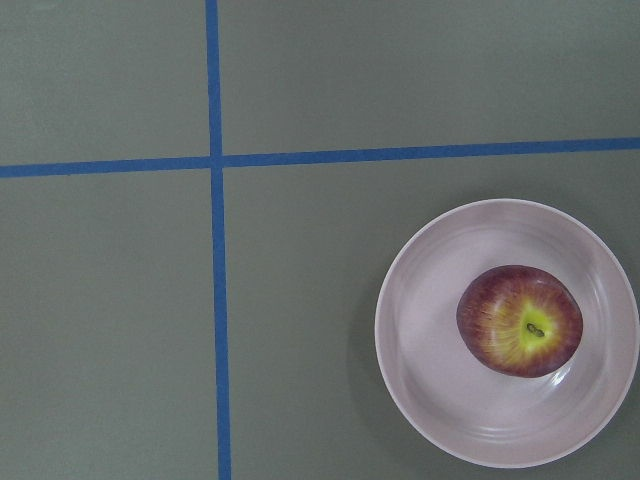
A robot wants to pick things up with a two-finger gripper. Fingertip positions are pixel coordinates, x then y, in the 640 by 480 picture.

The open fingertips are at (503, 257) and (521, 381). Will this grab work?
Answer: Yes

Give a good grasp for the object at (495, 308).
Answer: [[498, 380], [524, 257]]

